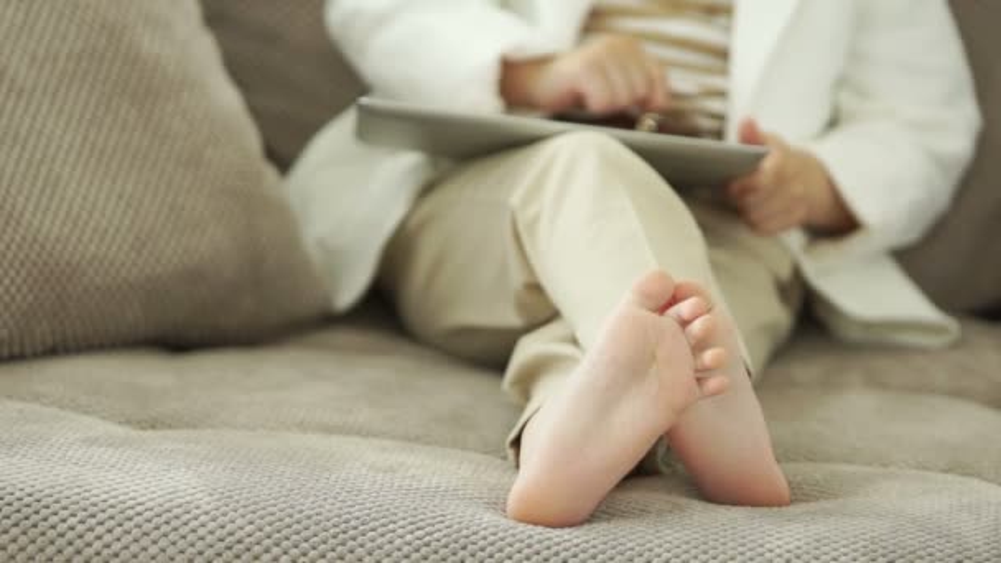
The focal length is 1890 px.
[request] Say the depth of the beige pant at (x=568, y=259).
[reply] The beige pant at (x=568, y=259) sits about 103.9 cm away.
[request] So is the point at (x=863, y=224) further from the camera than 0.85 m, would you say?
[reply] Yep.
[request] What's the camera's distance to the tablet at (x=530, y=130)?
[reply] Approximately 114.9 cm.
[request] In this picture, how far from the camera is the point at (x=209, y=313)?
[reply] The camera is 116.7 cm from the point at (x=209, y=313).
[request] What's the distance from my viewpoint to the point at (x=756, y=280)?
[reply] 124.3 cm, roughly.
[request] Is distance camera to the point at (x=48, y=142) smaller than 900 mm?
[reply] Nope.
